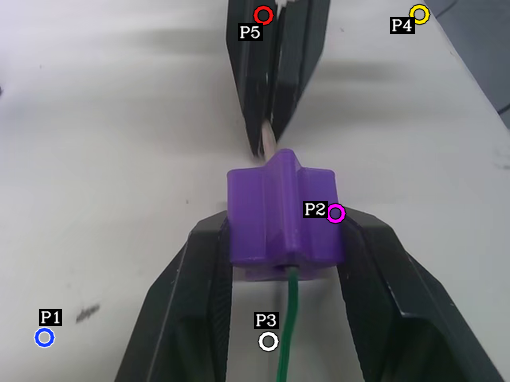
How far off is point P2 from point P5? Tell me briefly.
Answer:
Around 6.6 centimetres.
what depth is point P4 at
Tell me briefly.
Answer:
Somewhere near 17.2 centimetres.
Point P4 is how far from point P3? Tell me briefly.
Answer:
It comes to 18.5 centimetres.
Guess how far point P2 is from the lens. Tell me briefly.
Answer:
8.6 centimetres or so.
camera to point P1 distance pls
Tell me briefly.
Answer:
Estimated at 9.0 centimetres.
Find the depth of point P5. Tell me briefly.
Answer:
It's 9.9 centimetres away.
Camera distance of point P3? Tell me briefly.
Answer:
Maybe 8.8 centimetres.
